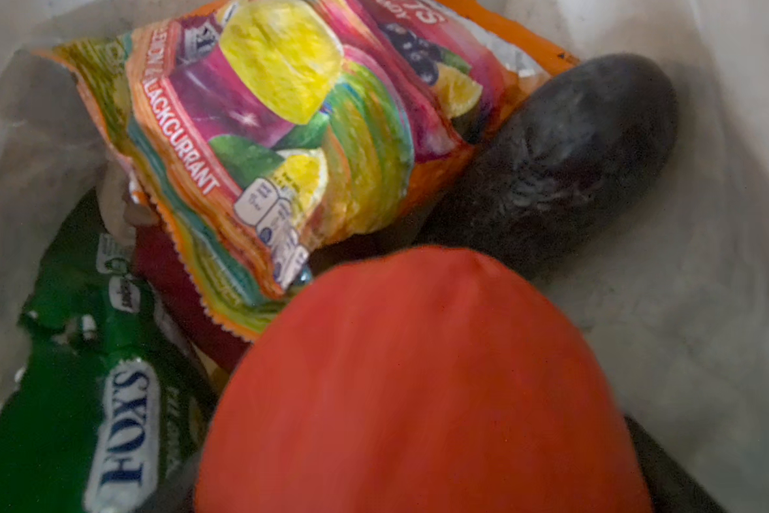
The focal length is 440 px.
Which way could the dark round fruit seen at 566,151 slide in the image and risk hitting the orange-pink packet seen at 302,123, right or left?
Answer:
Left
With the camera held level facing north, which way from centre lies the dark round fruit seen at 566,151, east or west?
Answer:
East
